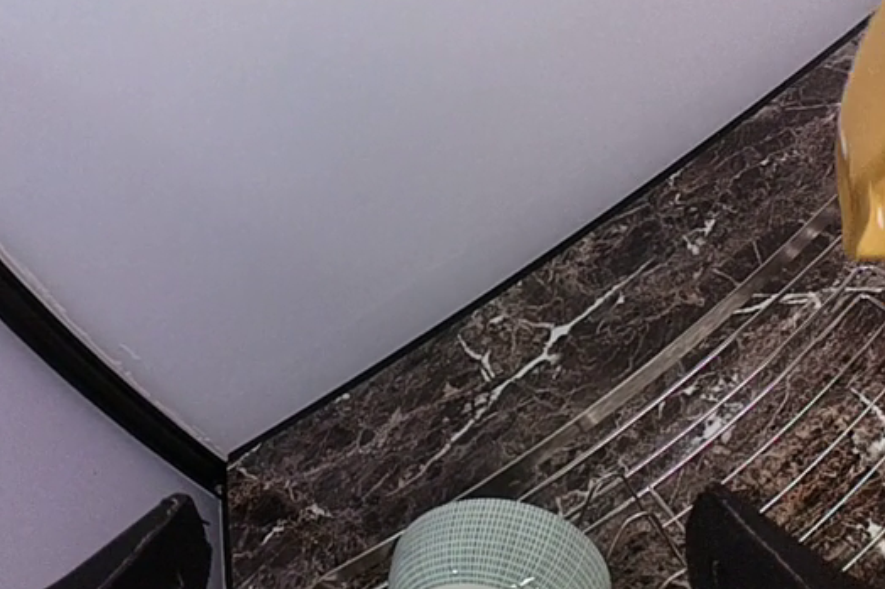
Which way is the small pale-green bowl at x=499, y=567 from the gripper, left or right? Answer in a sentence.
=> With the gripper as reference, the small pale-green bowl at x=499, y=567 sits to the right.
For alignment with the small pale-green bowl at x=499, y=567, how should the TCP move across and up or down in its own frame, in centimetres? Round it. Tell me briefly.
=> It's 2 cm to the right and 13 cm down.
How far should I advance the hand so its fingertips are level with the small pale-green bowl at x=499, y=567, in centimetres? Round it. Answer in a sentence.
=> Along where the gripper points, the separation between its tips and the small pale-green bowl at x=499, y=567 is 7 cm.
